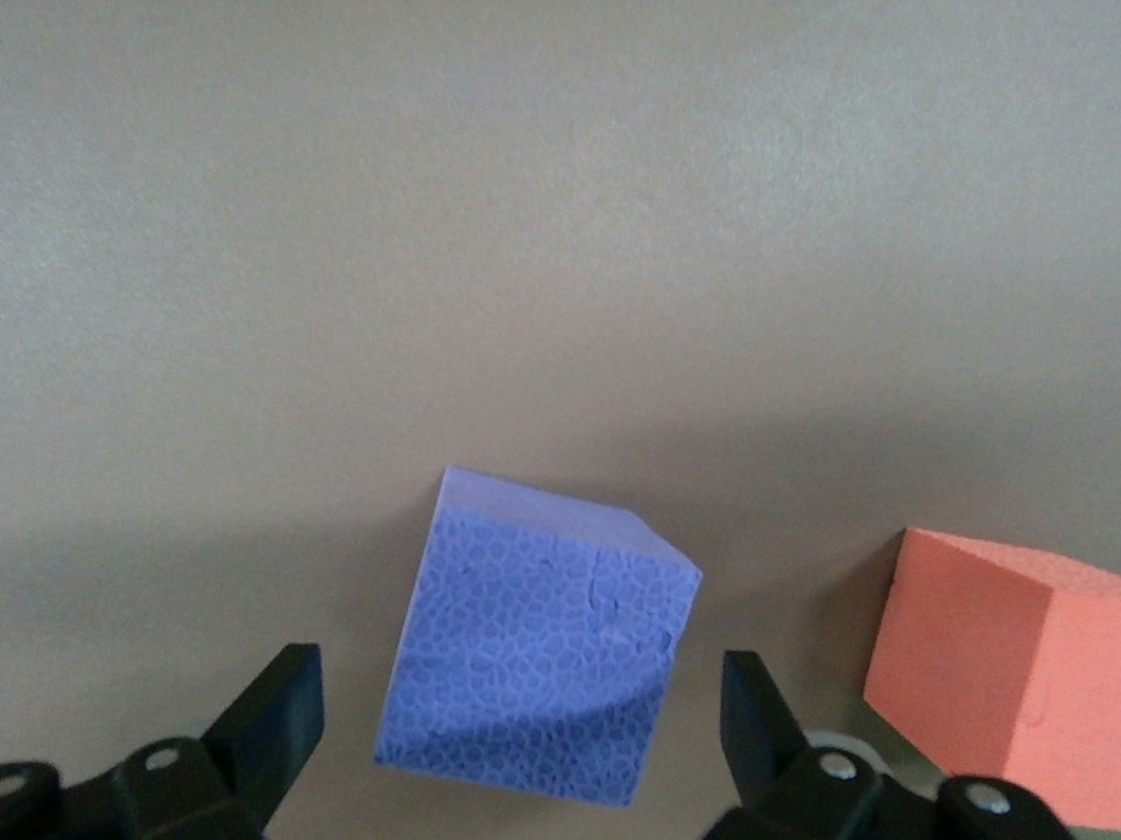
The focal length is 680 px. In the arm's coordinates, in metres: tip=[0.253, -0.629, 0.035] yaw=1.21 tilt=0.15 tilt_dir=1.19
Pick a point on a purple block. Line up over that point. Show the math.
Purple block: at (535, 632)
Going straight down, the gripper lands at: (523, 683)
Offset right in the picture ≈ 0.002 m
Offset up in the picture ≈ 0.020 m
Picture right, in the arm's axes = (cos(yaw), sin(yaw)) = (cos(1.21), sin(1.21)) = (0.353, 0.936)
Picture up, in the arm's axes = (-sin(yaw), cos(yaw)) = (-0.936, 0.353)
Move = offset right · picture right + offset up · picture up = 0.002 · (0.353, 0.936) + 0.020 · (-0.936, 0.353) = (-0.018, 0.009) m
Target = tip + move = (0.253, -0.629) + (-0.018, 0.009) = (0.235, -0.620) m
Distance to move = √((-0.018)² + 0.009²) = 0.02012 m
Lined up already (within 0.02 m)? 0.02012 ≥ 0.02, so no
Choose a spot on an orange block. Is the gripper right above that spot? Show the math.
Orange block: at (990, 672)
Going straight down, the gripper lands at: (523, 683)
Offset right in the picture ≈ 0.123 m
Offset up in the picture ≈ -0.007 m
Picture right, in the arm's axes = (cos(yaw), sin(yaw)) = (cos(1.21), sin(1.21)) = (0.353, 0.936)
Picture up, in the arm's axes = (-sin(yaw), cos(yaw)) = (-0.936, 0.353)
Move = offset right · picture right + offset up · picture up = 0.123 · (0.353, 0.936) + (-0.007) · (-0.936, 0.353) = (0.050, 0.113) m
Target = tip + move = (0.253, -0.629) + (0.050, 0.113) = (0.303, -0.516) m
Distance to move = √(0.050² + 0.113²) = 0.124 m
Lined up (within 0.02 m)? 0.124 ≥ 0.02, so no
